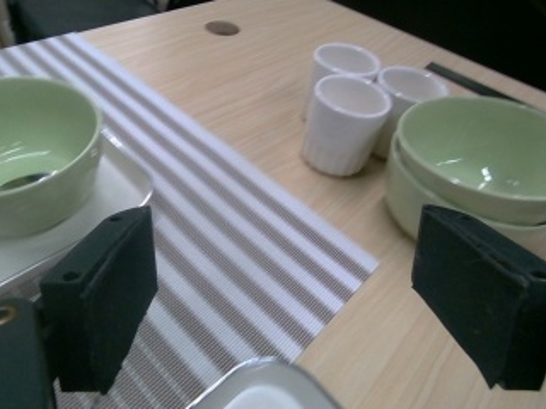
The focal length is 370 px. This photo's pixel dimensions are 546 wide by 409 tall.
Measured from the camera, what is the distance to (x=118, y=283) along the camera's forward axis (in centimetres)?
6.9

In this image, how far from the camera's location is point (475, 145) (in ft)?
1.027

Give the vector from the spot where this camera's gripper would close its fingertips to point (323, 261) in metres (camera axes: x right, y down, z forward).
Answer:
(0.034, 0.034, 0.158)

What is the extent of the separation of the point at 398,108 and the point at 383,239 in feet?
0.377

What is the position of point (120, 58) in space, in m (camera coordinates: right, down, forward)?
(-0.178, -0.170, 0.419)

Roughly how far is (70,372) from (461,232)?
8.0cm

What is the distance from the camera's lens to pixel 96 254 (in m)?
0.065

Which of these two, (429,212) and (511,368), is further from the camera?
(429,212)

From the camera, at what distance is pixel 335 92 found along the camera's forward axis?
0.330 metres

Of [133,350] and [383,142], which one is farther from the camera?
[383,142]

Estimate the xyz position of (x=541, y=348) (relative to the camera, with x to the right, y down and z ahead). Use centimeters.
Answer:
(4.6, 2.5, 6.7)

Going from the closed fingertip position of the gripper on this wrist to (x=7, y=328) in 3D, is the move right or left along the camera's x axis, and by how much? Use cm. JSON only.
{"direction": "left", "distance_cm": 4.2}

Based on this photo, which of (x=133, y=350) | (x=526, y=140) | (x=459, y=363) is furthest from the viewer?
(x=526, y=140)

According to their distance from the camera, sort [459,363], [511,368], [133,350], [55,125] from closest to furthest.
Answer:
[511,368] < [133,350] < [459,363] < [55,125]

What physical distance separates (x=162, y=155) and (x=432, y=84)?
254mm

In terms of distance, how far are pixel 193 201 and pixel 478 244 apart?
23.7cm

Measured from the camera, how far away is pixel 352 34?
1.865ft

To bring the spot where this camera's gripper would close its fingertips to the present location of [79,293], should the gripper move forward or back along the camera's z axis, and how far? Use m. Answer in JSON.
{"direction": "back", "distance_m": 0.057}

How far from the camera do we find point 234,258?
26.1 cm

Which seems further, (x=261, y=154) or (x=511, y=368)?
(x=261, y=154)

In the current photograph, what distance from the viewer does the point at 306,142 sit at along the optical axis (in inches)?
13.05

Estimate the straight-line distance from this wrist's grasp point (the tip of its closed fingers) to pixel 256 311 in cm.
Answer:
13.8

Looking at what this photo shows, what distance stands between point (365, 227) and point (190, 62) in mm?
290

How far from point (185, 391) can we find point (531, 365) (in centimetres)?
17.6

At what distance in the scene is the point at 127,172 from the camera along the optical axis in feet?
0.948

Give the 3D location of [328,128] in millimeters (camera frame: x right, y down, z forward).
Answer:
(44, -61, 302)

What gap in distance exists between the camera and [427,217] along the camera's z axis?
0.301 feet
